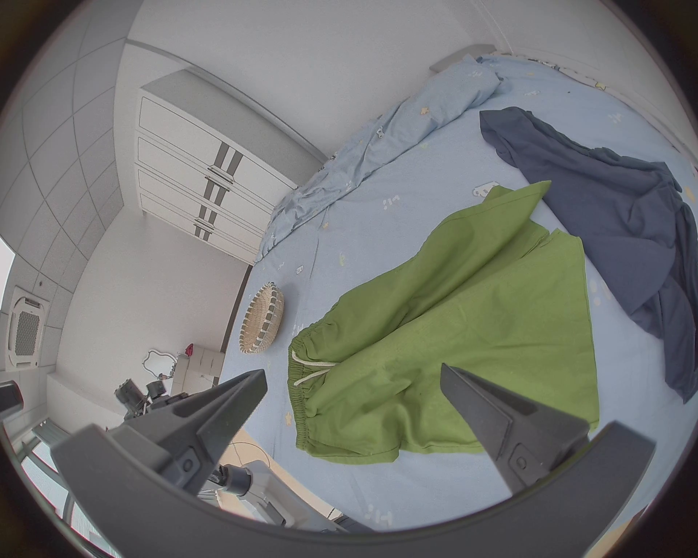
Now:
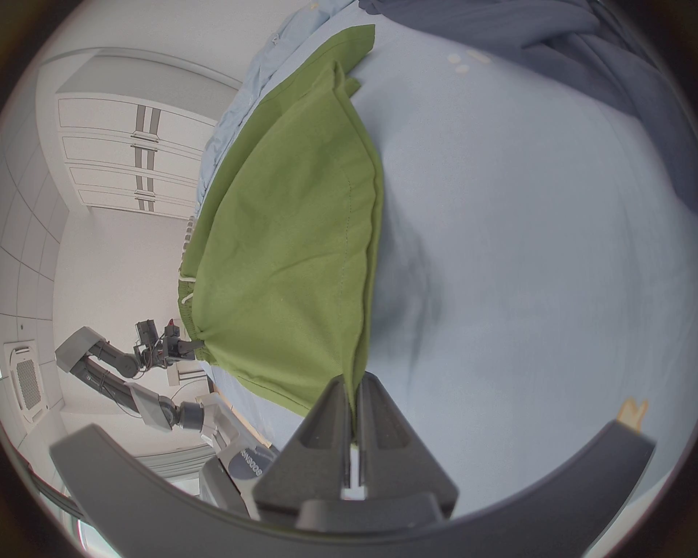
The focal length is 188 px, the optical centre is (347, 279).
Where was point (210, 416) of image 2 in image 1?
[260, 485]
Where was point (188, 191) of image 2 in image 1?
[246, 235]
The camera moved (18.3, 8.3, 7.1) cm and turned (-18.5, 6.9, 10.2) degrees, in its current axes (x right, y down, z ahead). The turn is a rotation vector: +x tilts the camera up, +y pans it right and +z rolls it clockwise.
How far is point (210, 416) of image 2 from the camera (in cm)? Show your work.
In image 1: (260, 485)
Lens distortion: too large to triangulate
Depth ≈ 35.5 cm
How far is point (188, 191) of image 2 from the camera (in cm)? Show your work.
In image 1: (246, 235)
Lens distortion: too large to triangulate
Depth ≈ 142.0 cm
